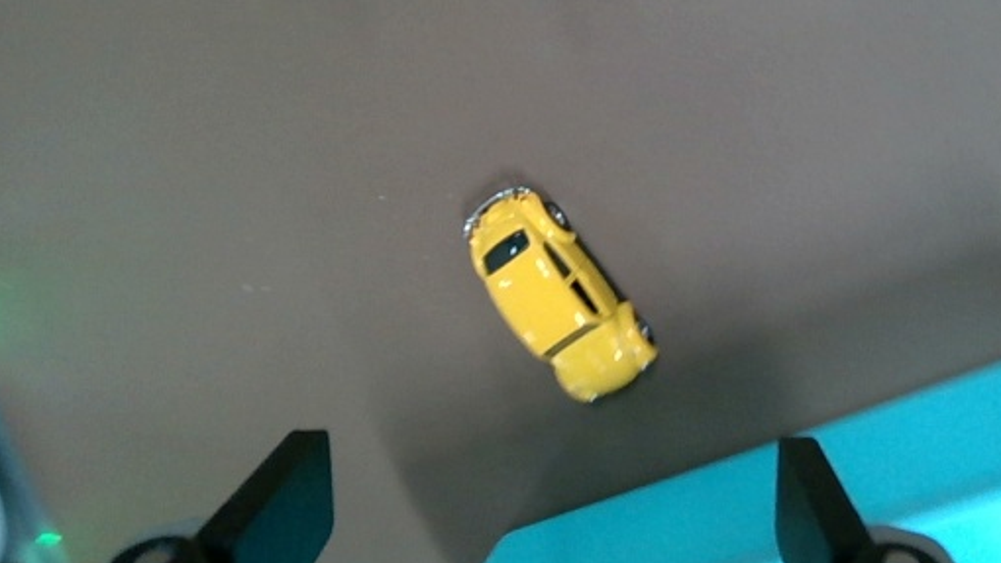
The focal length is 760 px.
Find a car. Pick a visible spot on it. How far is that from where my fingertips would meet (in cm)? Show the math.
Where the fingertips would meet: at (561, 452), depth ≈ 16.4 cm
Car: at (560, 293), depth ≈ 34.2 cm
Ahead = object depth − fingertip depth = 34.2 − 16.4 = 17.8 cm
Right of the fingertips ≈ -1.2 cm
Down from the fingertips ≈ -0.7 cm
Distance = √(ahead² + right² + down²) = √(17.8² + (-1.2)² + (-0.7)²) = 17.9 cm
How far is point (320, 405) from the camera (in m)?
0.412
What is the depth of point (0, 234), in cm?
42.8
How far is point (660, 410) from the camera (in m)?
0.379
